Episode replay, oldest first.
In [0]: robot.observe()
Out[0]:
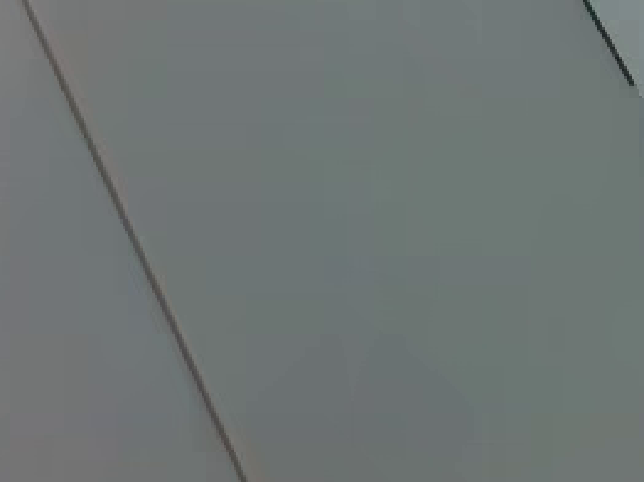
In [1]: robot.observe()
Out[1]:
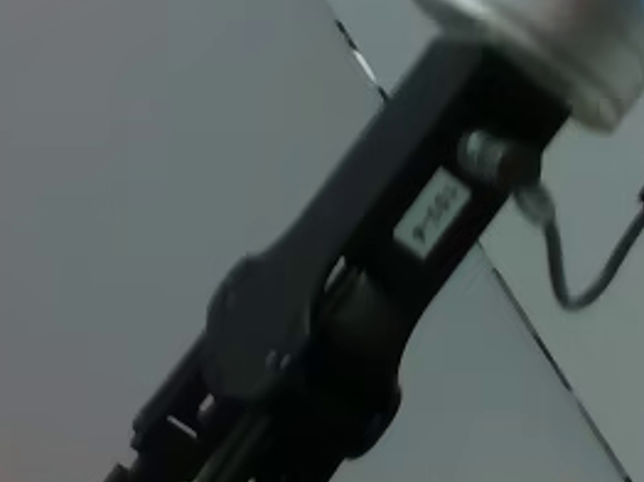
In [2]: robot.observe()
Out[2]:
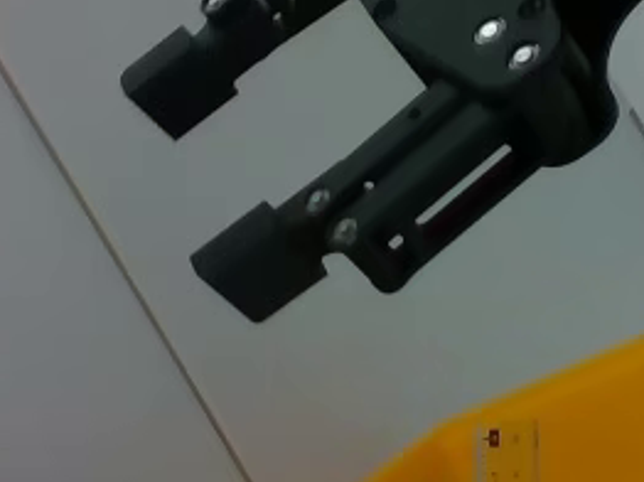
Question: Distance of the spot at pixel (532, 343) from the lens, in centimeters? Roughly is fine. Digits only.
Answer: 81

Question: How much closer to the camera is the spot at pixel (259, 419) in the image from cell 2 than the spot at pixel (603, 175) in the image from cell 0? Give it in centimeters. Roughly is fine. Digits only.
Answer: 22

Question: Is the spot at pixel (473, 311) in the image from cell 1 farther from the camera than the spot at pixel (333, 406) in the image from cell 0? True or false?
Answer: true

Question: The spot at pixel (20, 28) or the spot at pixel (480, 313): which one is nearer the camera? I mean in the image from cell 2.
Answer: spot at pixel (20, 28)

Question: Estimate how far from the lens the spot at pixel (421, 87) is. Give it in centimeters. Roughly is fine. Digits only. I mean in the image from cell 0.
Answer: 86

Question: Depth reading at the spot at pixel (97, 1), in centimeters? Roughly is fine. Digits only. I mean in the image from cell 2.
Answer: 73

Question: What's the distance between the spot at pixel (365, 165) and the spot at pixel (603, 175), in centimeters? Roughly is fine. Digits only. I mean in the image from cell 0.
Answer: 18

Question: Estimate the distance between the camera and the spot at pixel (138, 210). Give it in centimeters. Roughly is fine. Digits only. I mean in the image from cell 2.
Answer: 69

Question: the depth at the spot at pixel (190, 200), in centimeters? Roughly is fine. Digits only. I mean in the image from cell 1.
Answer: 81

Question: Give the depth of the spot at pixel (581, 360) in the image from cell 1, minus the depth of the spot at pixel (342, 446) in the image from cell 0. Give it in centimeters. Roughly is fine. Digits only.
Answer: 24

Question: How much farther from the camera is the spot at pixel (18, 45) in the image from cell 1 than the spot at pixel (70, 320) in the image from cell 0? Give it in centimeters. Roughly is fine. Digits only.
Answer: 12

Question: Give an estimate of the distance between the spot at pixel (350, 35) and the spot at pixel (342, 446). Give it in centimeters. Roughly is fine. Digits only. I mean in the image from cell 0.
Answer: 25

